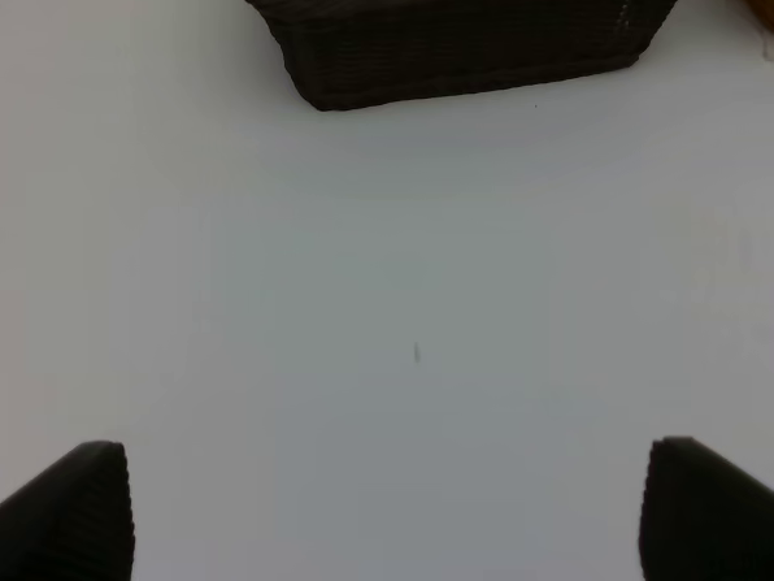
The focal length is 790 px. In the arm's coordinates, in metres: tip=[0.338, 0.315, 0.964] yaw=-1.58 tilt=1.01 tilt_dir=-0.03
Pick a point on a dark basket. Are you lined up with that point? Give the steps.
Dark basket: at (462, 35)
Spot straight below the gripper: below the picture
Gap right in the picture ≈ 0.066 m
Gap up in the picture ≈ 0.353 m
Picture right, in the arm's axes = (cos(yaw), sin(yaw)) = (cos(-1.58), sin(-1.58)) = (-0.009, -1.000)
Picture up, in the arm's axes = (-sin(yaw), cos(yaw)) = (1.000, -0.009)
Move = gap right · picture right + gap up · picture up = 0.066 · (-0.009, -1.000) + 0.353 · (1.000, -0.009) = (0.352, -0.069) m
Goal = tip + move = (0.338, 0.315) + (0.352, -0.069) = (0.690, 0.246) m
Length of the move = √(0.352² + (-0.069)²) = 0.359 m
Lined up (within 0.02 m)? 0.359 ≥ 0.02, so no
